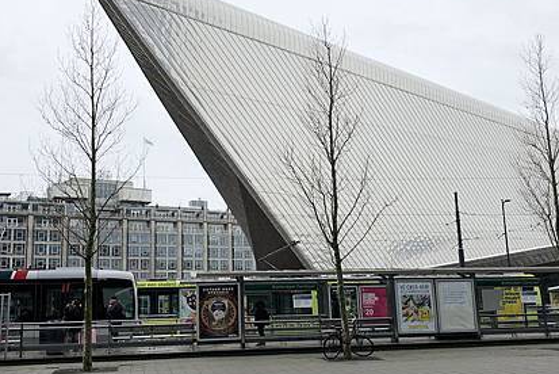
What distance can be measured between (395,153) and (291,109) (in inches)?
364

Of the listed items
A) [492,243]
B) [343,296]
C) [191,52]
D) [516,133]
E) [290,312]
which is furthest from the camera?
[516,133]

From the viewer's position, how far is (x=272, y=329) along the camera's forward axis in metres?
17.8

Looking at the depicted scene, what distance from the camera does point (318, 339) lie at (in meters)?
17.8

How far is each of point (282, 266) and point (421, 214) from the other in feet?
36.5

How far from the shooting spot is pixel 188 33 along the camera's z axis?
119 feet

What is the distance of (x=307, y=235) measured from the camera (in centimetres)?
3367

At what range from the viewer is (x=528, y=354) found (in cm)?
1516

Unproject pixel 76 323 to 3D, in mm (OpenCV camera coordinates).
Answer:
(-5776, 3868, 17649)

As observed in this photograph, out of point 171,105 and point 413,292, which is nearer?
point 413,292

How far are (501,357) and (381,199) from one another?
26.9m

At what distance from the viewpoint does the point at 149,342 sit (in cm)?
1753

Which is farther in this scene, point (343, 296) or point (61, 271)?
point (61, 271)

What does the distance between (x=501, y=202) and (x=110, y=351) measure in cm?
3734

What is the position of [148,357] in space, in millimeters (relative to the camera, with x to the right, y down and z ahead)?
(-3542, 4581, 16728)

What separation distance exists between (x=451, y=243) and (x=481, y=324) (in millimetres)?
23866

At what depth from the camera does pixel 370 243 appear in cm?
3828

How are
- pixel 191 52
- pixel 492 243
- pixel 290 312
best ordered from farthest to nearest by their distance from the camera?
pixel 492 243, pixel 191 52, pixel 290 312

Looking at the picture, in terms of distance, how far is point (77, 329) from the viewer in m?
17.5

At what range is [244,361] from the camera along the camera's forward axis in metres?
15.4

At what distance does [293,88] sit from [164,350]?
24307 millimetres

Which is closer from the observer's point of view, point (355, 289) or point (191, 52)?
point (355, 289)

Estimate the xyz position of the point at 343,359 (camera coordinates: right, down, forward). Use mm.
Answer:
(1512, 4101, 14788)
